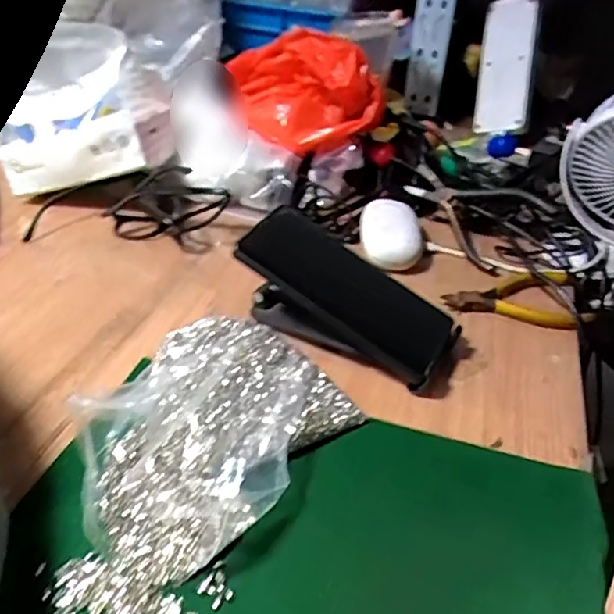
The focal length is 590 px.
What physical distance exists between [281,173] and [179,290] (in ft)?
0.59

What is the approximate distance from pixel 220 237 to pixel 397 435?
0.29 metres

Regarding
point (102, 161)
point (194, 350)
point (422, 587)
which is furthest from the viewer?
point (102, 161)

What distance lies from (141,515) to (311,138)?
435mm

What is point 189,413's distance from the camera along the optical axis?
361 millimetres

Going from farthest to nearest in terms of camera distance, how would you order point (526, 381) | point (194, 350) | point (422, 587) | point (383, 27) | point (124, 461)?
point (383, 27), point (526, 381), point (194, 350), point (124, 461), point (422, 587)

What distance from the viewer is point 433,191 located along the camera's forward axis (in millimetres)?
605

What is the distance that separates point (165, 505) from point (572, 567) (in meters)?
0.22

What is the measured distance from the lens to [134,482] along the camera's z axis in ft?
1.10

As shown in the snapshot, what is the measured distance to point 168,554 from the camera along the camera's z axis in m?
0.31

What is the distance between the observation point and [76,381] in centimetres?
41.4

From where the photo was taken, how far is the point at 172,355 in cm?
38.5

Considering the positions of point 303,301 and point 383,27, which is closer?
point 303,301

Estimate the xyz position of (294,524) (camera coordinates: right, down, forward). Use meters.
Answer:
(-0.007, 0.122, 0.330)

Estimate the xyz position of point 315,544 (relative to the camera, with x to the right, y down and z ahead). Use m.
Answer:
(0.005, 0.130, 0.322)

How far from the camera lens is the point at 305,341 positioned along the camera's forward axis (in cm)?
45.6

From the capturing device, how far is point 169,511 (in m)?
0.32

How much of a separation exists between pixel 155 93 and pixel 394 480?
17.38 inches

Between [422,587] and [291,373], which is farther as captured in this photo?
[291,373]

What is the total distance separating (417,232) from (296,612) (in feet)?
1.21

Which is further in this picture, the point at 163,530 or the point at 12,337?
the point at 12,337

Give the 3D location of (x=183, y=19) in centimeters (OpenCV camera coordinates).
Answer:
(-16.9, -39.3, 80.7)

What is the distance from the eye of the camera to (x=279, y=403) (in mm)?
370
